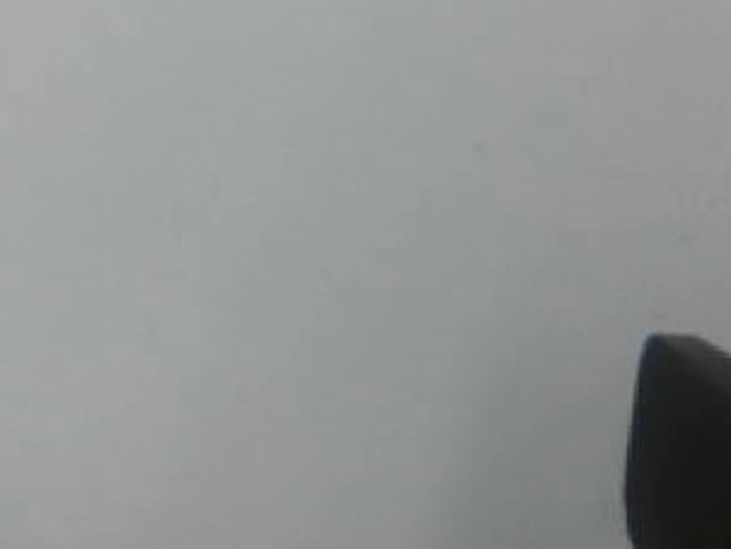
- Tell me the distance from the viewpoint to the point at 44,262. A rough figure will do. Don't use digits.
- Thirty-five centimetres.
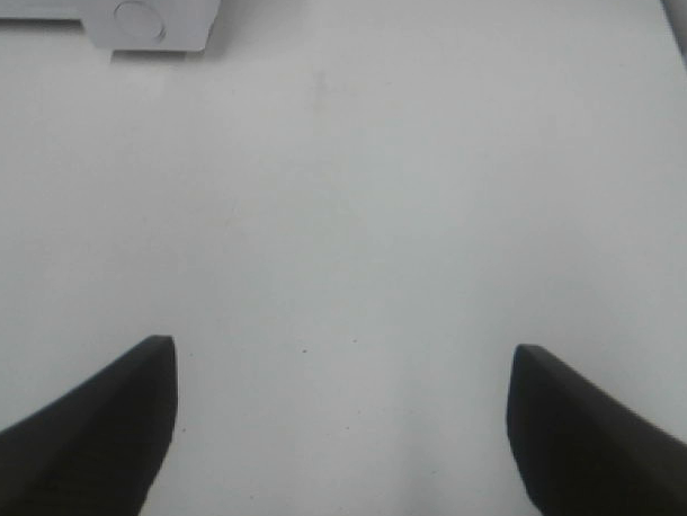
- Tell me the distance from the viewpoint to the point at 516,495. A rough figure will do. Don't use digits.
- Thirty-two centimetres.
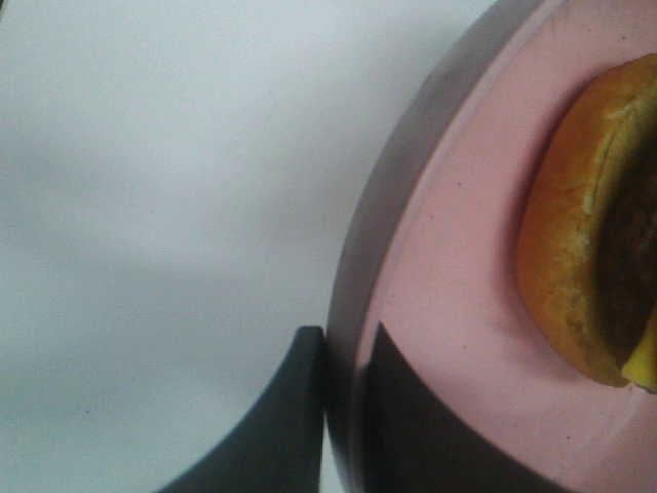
- Tell me the distance from the viewpoint to the point at 181,27. A rough figure will do. Don't use digits.
- Eighteen centimetres.
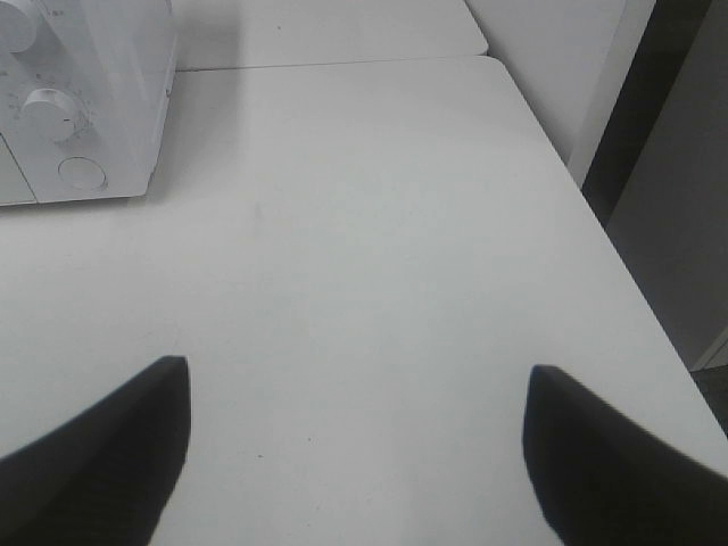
- Tell me the distance from the viewpoint to the point at 386,178. A rough figure will do. Don't use digits.
- Fifty-six centimetres.
